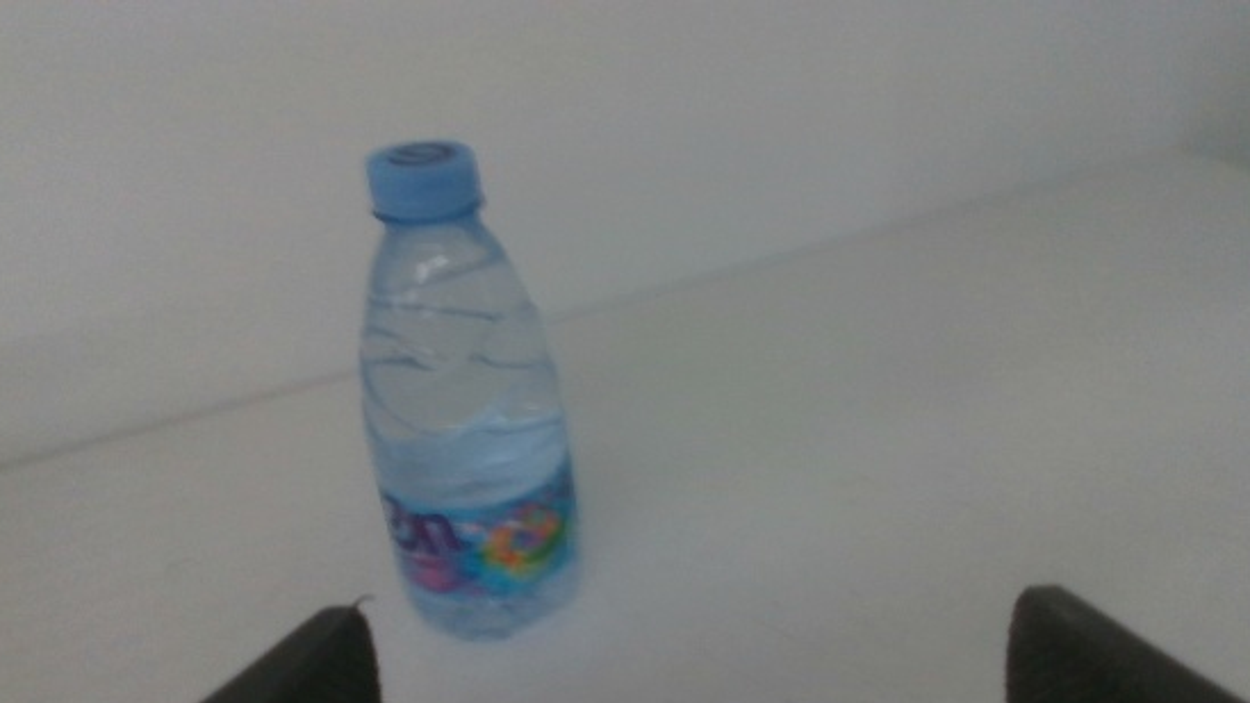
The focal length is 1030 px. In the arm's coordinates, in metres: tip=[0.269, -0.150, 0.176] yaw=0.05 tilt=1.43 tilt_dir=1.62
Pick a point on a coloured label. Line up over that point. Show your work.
Coloured label: pixel (488, 542)
Going straight down, the gripper lands: below the picture
Error right in the picture ≈ -0.060 m
Error up in the picture ≈ 0.179 m
Picture right, in the arm's axes = (cos(yaw), sin(yaw)) = (cos(0.05), sin(0.05)) = (0.999, 0.050)
Picture up, in the arm's axes = (-sin(yaw), cos(yaw)) = (-0.050, 0.999)
Move = error right × picture right + error up × picture up = -0.060 × (0.999, 0.050) + 0.179 × (-0.050, 0.999) = (-0.069, 0.176) m
New position = tip + move = (0.269, -0.150) + (-0.069, 0.176) = (0.200, 0.026) m
Distance to move = √((-0.069)² + 0.176²) = 0.189 m
Lined up already (within 0.02 m)? 0.189 ≥ 0.02, so no
